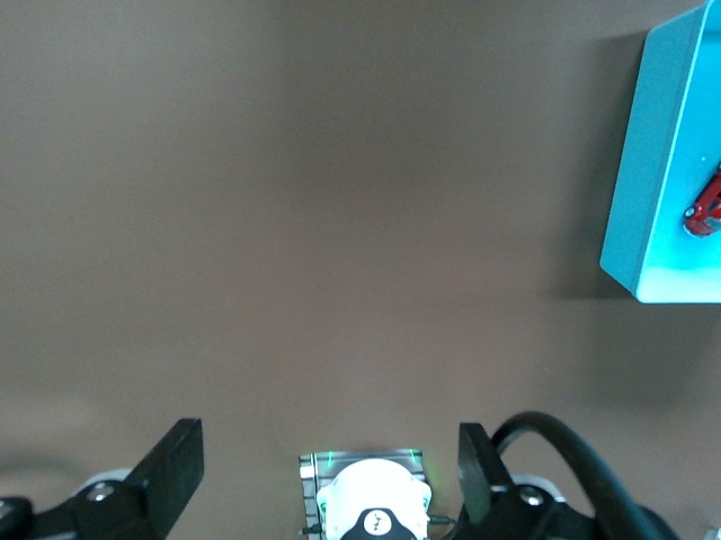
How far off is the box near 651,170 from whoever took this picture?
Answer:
49 centimeters
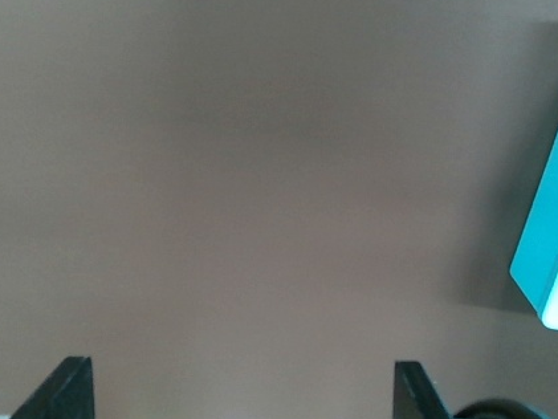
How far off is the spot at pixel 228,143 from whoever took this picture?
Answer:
56 centimeters
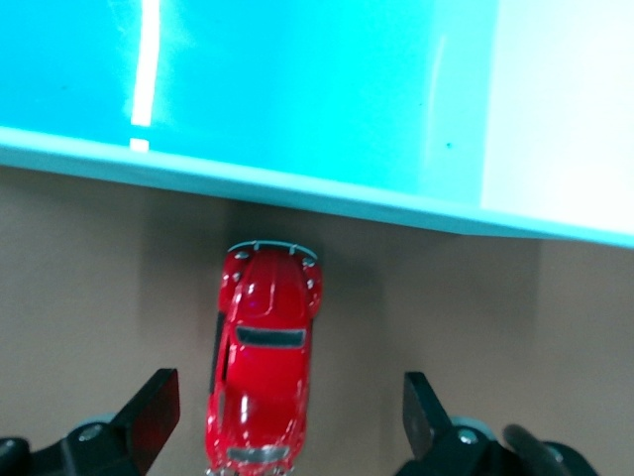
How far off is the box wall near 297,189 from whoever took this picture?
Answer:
10 centimeters
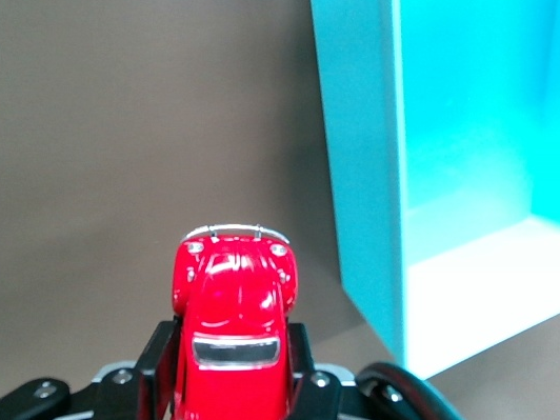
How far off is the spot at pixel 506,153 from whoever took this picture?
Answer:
39 centimeters
